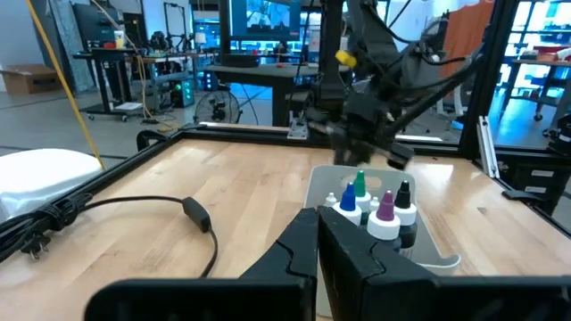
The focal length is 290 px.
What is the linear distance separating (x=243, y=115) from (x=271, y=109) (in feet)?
7.53

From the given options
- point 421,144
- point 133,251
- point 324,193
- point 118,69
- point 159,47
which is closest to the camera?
point 133,251

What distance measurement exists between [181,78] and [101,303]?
4.70 m

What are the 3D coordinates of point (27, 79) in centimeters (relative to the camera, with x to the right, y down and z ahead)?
(-401.3, -128.9, 440.4)

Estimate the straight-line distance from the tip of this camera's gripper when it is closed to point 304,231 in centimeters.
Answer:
2.8

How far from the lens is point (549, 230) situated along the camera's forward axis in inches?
16.67

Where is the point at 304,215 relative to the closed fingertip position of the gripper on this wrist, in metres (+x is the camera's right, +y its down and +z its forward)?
(-0.004, -0.002, -0.013)

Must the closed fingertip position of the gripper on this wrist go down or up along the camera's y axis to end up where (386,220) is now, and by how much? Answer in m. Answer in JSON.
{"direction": "down", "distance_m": 0.030}

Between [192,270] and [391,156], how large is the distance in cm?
32.8

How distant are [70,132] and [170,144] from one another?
3.27m

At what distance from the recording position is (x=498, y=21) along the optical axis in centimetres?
59.1

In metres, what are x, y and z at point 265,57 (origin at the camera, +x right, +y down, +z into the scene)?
(-0.101, -0.478, 1.302)

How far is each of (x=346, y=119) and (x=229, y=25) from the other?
916 millimetres

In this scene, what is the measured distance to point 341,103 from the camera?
2.286ft

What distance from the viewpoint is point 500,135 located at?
3.08m

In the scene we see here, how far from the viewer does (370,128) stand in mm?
446

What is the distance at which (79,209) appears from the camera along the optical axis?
399 millimetres

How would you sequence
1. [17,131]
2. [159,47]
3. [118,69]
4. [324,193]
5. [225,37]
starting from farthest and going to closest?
[159,47]
[118,69]
[17,131]
[225,37]
[324,193]

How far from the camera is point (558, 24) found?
379.9 centimetres

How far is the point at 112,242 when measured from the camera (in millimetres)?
367

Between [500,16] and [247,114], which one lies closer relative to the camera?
[500,16]

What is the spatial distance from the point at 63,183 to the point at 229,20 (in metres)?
0.86

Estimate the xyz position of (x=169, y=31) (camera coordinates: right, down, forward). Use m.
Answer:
(-1.804, -2.004, 4.358)

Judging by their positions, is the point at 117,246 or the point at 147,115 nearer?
the point at 117,246

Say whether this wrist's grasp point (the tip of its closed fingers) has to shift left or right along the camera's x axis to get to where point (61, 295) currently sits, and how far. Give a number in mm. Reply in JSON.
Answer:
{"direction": "left", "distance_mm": 241}

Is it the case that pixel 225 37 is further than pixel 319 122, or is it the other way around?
pixel 225 37

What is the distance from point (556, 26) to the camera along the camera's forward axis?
3811 millimetres
